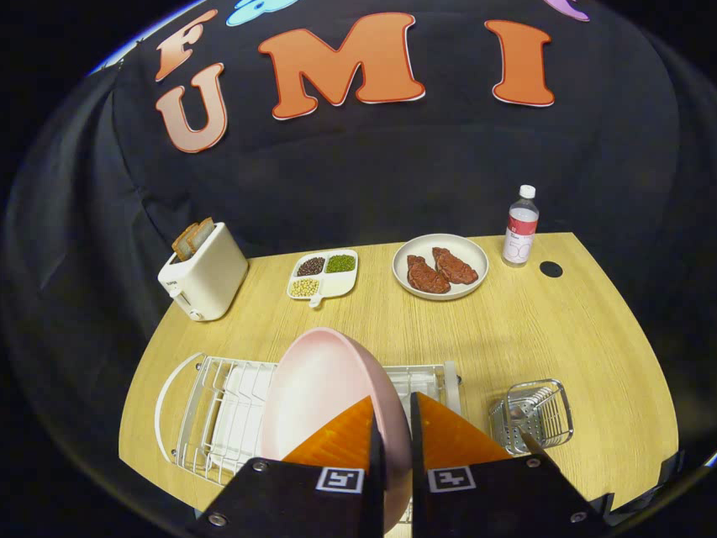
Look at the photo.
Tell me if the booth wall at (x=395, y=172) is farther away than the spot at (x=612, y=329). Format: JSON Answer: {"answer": true}
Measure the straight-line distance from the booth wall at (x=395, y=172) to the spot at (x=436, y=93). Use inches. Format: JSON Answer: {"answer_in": 9.1}
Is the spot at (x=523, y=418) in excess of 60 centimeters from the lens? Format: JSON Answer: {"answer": false}
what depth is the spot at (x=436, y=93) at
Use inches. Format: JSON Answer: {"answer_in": 17.0}
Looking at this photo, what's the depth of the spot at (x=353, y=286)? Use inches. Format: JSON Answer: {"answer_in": 20.5}
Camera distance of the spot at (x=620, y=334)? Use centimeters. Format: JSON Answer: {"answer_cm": 28.9}
